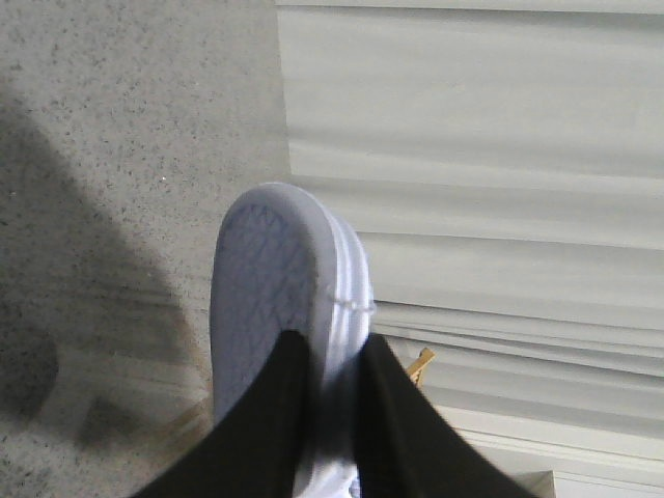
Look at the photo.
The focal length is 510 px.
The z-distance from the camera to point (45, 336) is 0.229 m.
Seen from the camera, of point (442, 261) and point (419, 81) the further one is point (442, 261).
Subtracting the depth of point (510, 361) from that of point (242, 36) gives -0.644 m.
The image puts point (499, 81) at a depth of 0.611 m.
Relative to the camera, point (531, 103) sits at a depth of 0.621 m.
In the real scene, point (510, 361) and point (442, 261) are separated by 0.372 m, point to point.
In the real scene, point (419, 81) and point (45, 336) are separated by 0.515 m, point to point.
